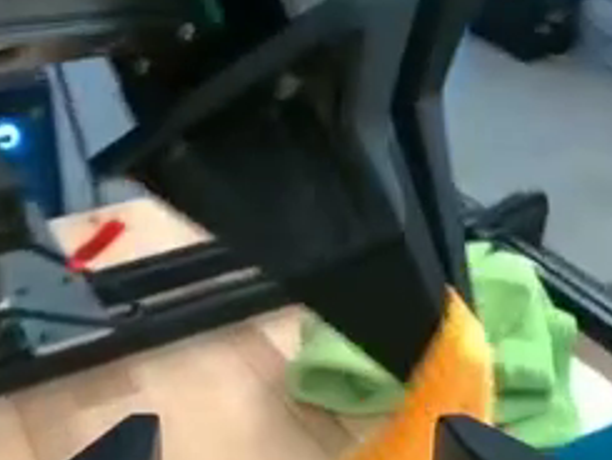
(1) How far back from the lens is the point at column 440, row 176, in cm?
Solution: Roughly 16.2 cm.
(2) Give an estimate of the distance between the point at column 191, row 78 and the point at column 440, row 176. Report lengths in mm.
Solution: ~54 mm
